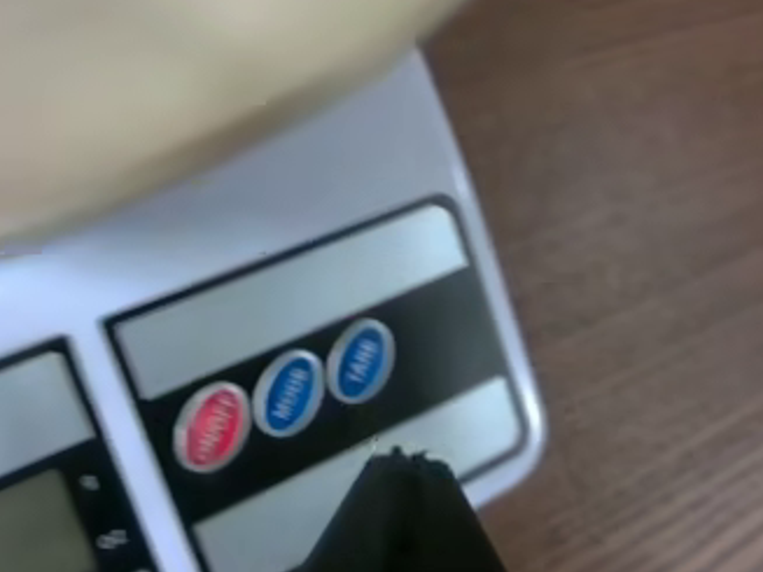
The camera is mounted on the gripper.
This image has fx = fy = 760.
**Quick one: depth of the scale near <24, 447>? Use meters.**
0.116 meters.

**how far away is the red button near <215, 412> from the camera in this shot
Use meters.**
0.128 meters.

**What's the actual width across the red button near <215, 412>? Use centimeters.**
1.2 centimeters.

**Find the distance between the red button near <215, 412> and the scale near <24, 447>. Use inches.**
1.2 inches.

